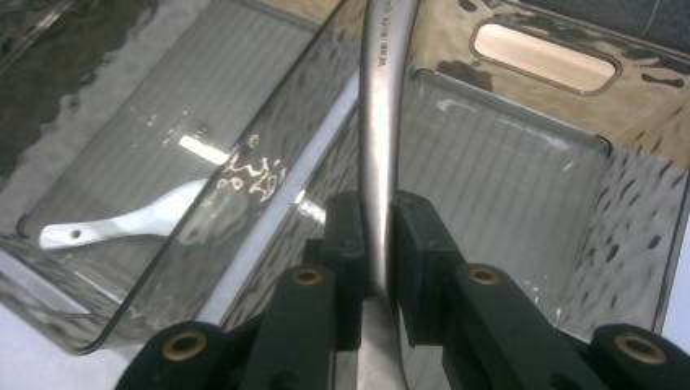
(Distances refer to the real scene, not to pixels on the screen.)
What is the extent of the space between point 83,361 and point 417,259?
245 millimetres

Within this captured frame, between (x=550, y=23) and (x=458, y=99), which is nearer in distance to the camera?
(x=550, y=23)

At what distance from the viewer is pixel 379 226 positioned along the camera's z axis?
0.270ft

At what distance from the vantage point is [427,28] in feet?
0.783

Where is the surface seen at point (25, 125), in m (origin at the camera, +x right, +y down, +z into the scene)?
(-0.202, -0.044, 0.222)

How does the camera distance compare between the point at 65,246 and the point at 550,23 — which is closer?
the point at 550,23

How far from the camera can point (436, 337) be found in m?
0.071

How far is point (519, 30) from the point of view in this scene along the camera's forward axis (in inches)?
8.23

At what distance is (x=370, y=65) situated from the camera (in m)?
0.094

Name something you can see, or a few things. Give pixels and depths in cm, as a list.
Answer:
- metal utensil (378, 122): 8.9 cm

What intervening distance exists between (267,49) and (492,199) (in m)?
0.206

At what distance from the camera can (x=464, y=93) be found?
262 millimetres

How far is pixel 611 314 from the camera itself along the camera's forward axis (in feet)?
0.547

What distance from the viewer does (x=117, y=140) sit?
0.264 metres

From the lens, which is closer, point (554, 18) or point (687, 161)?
point (687, 161)

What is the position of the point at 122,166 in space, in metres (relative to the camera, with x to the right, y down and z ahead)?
(-0.162, -0.021, 0.257)

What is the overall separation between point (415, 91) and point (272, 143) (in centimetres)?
12.2

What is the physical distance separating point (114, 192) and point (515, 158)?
28.2cm
